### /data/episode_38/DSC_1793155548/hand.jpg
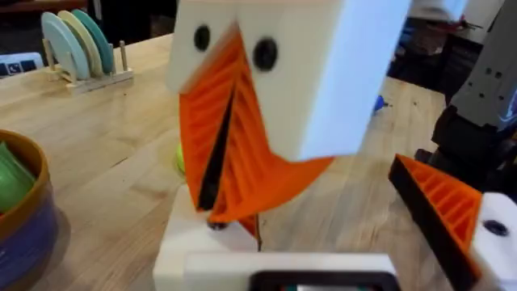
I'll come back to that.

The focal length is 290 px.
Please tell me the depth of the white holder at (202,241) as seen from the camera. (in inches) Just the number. 4.0
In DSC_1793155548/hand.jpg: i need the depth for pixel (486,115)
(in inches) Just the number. 13.3
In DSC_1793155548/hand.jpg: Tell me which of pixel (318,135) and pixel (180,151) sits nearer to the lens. pixel (318,135)
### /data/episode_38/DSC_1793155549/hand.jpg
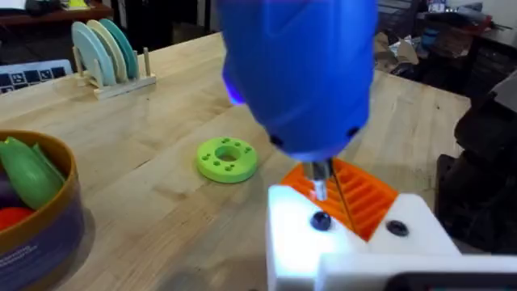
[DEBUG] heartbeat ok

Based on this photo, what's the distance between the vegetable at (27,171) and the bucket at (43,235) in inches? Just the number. 2.8
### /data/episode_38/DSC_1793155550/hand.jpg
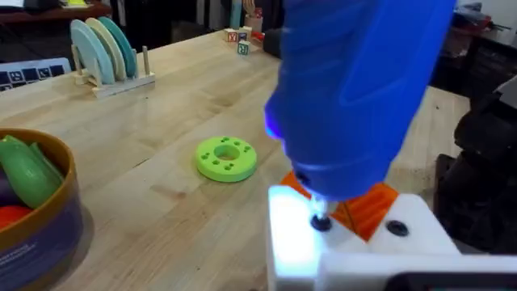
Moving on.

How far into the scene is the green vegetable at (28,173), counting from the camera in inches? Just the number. 10.1
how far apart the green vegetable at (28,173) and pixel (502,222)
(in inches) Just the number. 21.0
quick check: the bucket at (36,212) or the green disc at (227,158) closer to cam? bucket
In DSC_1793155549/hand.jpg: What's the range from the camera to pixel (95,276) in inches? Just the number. 10.9
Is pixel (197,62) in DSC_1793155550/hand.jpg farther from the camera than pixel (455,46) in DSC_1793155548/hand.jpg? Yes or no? no
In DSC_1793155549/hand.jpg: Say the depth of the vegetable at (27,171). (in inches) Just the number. 10.2
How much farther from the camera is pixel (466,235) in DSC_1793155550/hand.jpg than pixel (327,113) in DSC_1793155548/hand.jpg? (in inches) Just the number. 11.1
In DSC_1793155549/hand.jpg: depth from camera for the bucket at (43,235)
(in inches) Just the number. 8.7
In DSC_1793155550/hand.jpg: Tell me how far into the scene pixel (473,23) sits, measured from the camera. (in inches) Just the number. 61.4
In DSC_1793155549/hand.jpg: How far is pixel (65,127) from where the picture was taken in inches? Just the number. 17.9
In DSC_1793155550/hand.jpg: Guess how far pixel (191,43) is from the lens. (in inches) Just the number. 33.1
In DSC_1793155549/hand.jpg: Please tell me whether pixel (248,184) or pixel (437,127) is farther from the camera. pixel (437,127)
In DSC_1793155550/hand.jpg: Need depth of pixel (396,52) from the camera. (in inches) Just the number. 3.6
